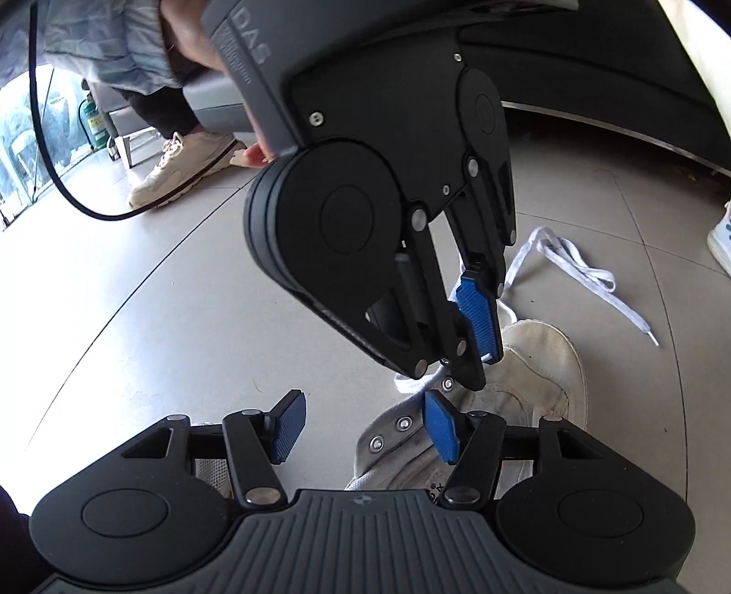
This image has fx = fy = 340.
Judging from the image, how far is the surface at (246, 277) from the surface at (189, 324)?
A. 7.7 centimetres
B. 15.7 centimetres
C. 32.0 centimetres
A
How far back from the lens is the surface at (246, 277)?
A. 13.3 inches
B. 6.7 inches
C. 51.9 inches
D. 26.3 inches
A
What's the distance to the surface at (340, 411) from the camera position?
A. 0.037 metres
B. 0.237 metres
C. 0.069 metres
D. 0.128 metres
B
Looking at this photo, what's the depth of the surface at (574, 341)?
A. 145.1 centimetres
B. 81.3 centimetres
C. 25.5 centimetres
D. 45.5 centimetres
C
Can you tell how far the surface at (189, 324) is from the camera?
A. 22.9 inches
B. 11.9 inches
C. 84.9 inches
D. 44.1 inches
B
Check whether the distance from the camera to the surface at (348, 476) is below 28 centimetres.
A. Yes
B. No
A
